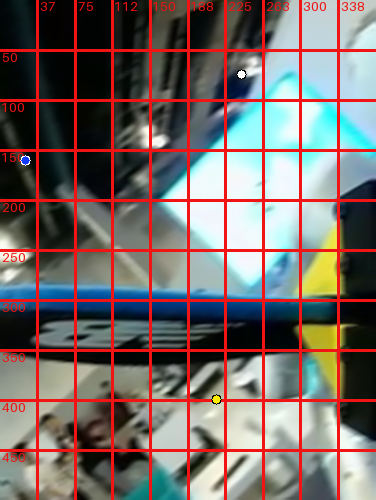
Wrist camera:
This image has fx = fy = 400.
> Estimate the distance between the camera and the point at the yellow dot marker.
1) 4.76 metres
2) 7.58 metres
1
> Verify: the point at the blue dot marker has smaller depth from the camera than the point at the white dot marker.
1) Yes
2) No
1
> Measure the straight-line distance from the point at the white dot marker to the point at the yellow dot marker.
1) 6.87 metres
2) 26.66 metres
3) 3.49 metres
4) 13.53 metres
1
